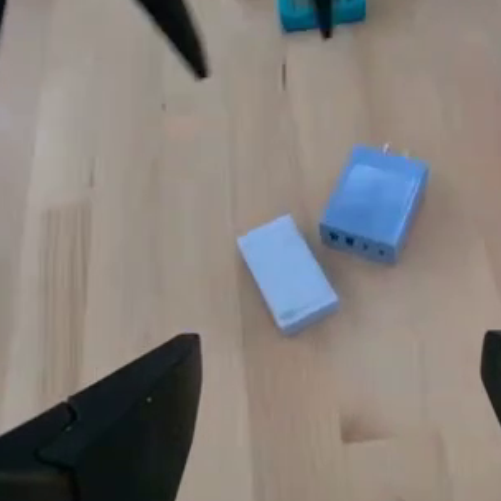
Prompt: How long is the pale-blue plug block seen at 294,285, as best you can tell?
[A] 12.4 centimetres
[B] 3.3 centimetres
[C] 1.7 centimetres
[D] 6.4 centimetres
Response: D

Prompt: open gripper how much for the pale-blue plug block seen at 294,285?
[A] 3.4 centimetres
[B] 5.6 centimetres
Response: A

